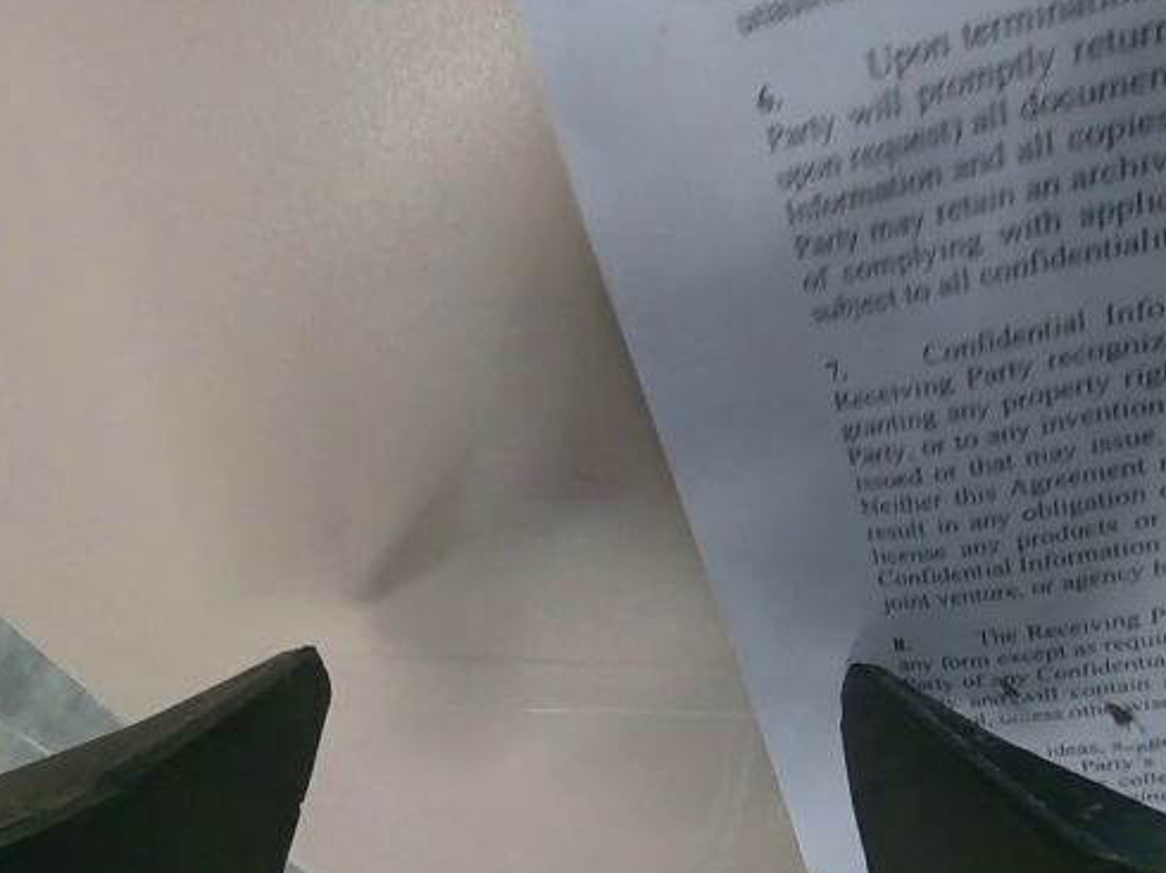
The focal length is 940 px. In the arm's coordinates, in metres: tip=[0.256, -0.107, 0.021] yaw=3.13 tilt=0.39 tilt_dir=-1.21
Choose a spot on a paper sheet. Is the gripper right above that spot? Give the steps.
Paper sheet: at (995, 281)
Going straight down, the gripper lands at: (591, 637)
Offset right in the image ~ 0.053 m
Offset up in the image ~ 0.063 m
Image right, in the arm's axes = (cos(yaw), sin(yaw)) = (cos(3.13), sin(3.13)) = (-1.000, 0.012)
Image up, in the arm's axes = (-sin(yaw), cos(yaw)) = (-0.012, -1.000)
Move = offset right * image right + offset up * image up = 0.053 * (-1.000, 0.012) + 0.063 * (-0.012, -1.000) = (-0.054, -0.062) m
Target = tip + move = (0.256, -0.107) + (-0.054, -0.062) = (0.202, -0.169) m
Distance to move = sqrt((-0.054)**2 + (-0.062)**2) = 0.082 m
Lined up (within 0.02 m)? 0.082 >= 0.02, so no
